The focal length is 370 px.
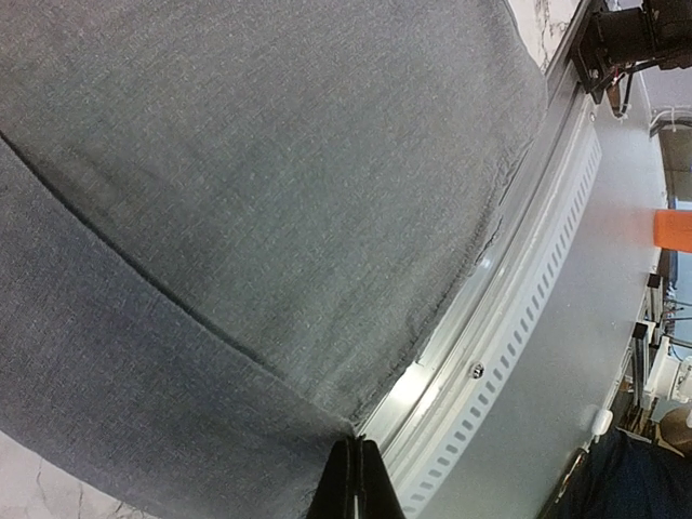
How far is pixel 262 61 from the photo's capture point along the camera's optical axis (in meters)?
0.119

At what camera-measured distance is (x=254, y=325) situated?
0.133 meters

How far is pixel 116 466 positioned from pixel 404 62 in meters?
0.215

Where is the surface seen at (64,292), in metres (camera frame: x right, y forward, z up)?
(-0.094, 0.093, -0.008)

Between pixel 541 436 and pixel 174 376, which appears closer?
pixel 174 376

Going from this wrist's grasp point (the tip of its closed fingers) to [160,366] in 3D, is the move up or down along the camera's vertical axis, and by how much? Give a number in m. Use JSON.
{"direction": "up", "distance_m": 0.018}

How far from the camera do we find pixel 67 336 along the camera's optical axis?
9.5 centimetres

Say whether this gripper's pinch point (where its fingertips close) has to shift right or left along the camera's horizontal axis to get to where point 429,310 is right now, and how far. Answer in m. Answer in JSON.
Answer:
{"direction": "right", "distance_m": 0.037}

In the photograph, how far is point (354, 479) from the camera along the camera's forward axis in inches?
2.93

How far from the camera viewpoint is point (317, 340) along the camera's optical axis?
0.150 meters

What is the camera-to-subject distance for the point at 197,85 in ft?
0.357

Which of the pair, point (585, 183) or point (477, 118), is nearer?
point (477, 118)

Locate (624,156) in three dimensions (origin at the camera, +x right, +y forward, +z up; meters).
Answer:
(0.348, 0.363, 0.141)

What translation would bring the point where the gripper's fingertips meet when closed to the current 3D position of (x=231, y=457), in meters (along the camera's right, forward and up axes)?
(-0.051, 0.038, -0.026)

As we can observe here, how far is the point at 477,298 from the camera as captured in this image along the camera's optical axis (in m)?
0.214

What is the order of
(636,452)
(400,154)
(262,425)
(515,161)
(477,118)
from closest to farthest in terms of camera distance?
(262,425) → (400,154) → (477,118) → (515,161) → (636,452)

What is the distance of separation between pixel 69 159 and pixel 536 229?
0.273 meters

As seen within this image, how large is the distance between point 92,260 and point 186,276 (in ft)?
0.110

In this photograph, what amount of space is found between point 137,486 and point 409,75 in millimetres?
217

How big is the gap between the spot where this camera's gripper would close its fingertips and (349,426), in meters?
0.072

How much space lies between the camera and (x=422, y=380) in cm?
19.7

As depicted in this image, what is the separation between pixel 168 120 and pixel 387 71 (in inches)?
3.84

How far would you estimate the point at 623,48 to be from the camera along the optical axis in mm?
263

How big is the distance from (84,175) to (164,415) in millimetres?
89

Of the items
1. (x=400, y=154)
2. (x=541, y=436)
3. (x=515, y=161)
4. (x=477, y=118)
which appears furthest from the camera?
(x=541, y=436)

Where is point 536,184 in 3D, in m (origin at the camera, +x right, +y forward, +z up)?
(0.133, 0.237, 0.060)

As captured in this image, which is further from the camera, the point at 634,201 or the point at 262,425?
the point at 634,201
